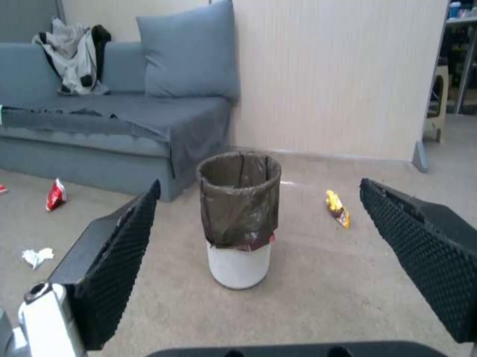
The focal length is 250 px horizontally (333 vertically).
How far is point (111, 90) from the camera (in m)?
1.90
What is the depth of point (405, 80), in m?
1.42
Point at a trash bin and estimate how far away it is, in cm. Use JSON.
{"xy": [242, 242], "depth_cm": 65.9}
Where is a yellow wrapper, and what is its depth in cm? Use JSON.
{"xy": [337, 208], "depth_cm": 105.3}
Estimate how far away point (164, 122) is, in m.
1.11
